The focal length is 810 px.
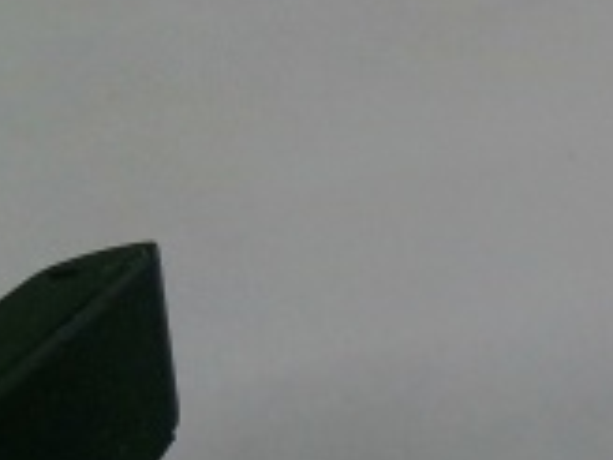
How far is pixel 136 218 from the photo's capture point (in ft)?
0.72

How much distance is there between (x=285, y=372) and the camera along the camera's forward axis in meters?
0.19

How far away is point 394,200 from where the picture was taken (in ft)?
0.73

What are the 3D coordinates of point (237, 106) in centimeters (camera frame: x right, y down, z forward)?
(-1.8, -3.5, 24.5)

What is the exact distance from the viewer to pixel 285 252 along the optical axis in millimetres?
212

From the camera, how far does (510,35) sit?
10.53 inches

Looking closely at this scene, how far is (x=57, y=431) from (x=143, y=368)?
14mm

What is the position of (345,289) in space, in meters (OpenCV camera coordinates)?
(0.010, 0.015, 0.204)

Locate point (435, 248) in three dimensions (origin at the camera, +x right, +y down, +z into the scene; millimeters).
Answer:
(34, 5, 211)

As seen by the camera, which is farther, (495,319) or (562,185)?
(562,185)

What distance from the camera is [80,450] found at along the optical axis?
8.0cm

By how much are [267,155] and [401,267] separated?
5.2cm

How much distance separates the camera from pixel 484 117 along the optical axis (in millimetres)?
242

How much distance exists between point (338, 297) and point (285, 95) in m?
0.07

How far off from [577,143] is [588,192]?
0.064 feet

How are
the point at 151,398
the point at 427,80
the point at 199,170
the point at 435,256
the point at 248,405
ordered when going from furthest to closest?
the point at 427,80 → the point at 199,170 → the point at 435,256 → the point at 248,405 → the point at 151,398

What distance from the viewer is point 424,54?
0.26 meters

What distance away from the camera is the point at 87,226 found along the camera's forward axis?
219 millimetres

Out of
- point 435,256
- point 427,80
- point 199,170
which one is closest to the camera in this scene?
point 435,256

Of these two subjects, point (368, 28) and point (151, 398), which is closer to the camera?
point (151, 398)

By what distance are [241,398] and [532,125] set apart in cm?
11.9

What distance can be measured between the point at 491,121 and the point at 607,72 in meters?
0.05
